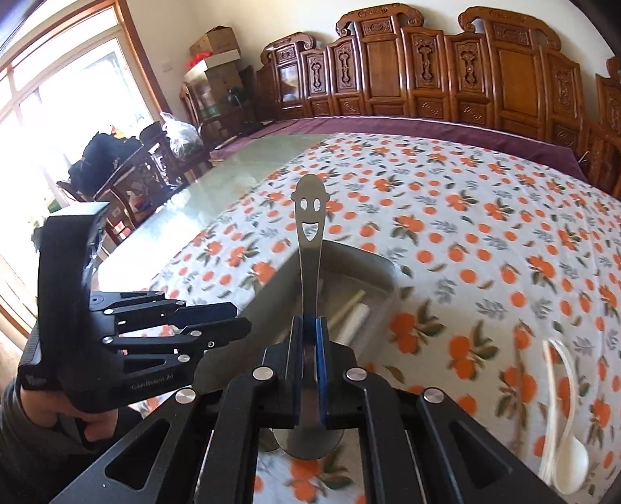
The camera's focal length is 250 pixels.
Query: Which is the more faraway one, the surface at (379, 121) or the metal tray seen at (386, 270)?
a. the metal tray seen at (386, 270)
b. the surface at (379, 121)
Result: b. the surface at (379, 121)
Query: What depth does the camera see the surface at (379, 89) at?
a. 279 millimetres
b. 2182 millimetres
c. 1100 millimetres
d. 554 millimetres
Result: c. 1100 millimetres
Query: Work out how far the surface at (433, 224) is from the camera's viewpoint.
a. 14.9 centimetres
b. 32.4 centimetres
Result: b. 32.4 centimetres
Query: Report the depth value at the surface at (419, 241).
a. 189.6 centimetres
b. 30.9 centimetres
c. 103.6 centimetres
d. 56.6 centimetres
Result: b. 30.9 centimetres
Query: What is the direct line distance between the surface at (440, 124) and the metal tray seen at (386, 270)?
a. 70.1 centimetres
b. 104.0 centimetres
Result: b. 104.0 centimetres
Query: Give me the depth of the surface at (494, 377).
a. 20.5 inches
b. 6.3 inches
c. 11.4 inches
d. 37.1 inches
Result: b. 6.3 inches
